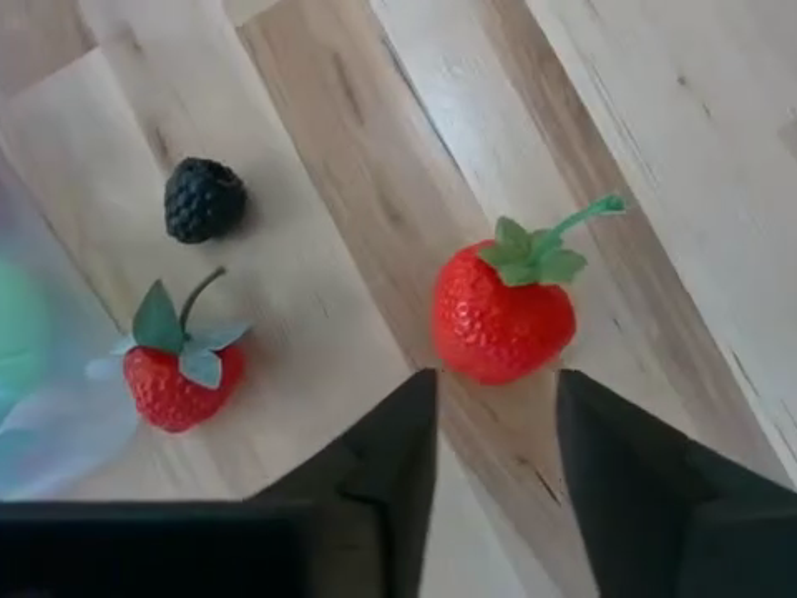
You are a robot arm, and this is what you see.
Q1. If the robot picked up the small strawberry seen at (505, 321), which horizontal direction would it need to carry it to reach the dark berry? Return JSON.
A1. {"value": "left"}

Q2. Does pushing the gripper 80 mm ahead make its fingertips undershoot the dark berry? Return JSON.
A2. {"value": false}

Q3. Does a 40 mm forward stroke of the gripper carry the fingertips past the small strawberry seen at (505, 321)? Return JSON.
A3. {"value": true}

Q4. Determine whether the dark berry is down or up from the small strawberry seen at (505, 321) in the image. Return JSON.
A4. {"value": "up"}

